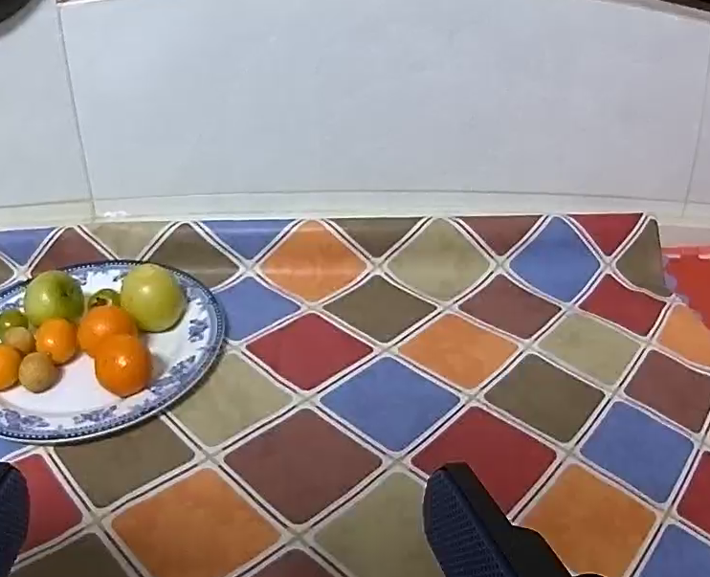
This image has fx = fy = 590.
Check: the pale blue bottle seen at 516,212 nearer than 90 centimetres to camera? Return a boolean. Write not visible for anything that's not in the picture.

not visible

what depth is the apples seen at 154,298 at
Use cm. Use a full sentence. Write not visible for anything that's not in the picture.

In this image, the depth of the apples seen at 154,298 is roughly 41.2 centimetres.

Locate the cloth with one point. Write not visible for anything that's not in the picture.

315,506

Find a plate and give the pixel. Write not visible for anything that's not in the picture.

190,382

